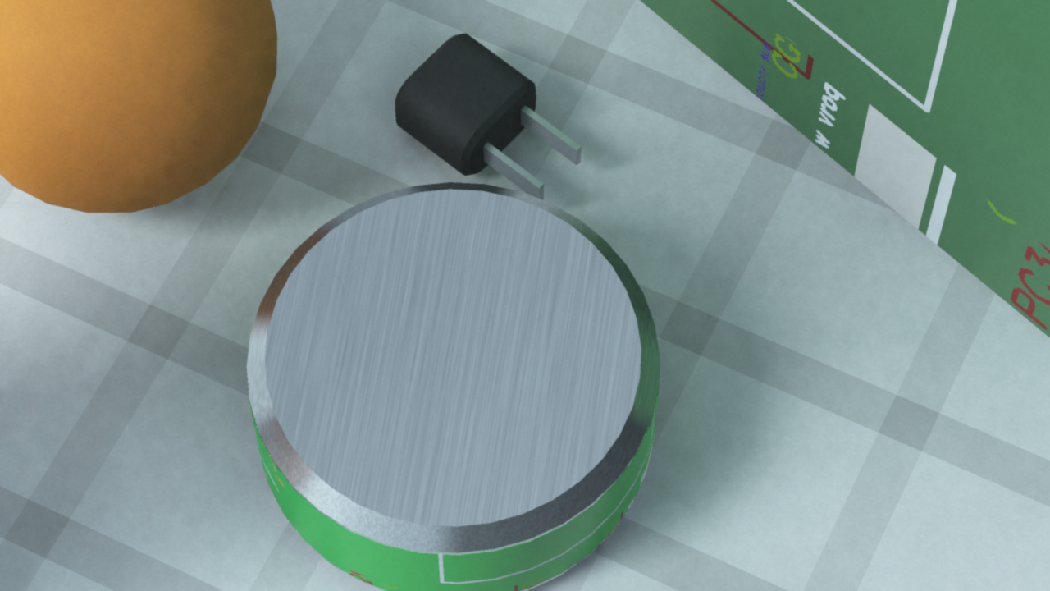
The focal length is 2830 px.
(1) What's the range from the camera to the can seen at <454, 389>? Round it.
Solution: Around 58 centimeters.
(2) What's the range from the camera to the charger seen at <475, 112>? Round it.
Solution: Around 63 centimeters.
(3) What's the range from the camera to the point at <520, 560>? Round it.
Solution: Around 57 centimeters.
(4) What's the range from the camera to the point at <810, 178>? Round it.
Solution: Around 64 centimeters.
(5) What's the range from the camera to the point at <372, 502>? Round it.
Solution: Around 56 centimeters.
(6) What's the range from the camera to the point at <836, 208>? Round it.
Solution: Around 63 centimeters.
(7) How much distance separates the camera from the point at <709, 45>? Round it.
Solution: Around 65 centimeters.
